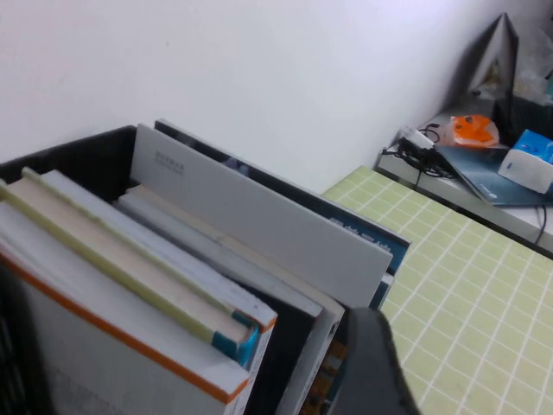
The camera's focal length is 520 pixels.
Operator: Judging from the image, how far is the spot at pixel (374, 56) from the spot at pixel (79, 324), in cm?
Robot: approx. 66.6 centimeters
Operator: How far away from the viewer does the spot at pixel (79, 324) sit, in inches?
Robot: approx. 10.9 inches
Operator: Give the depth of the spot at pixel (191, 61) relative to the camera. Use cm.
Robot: approx. 46.8 centimeters
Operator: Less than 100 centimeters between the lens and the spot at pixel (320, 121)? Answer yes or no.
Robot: yes
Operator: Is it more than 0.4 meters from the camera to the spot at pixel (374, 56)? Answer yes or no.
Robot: yes
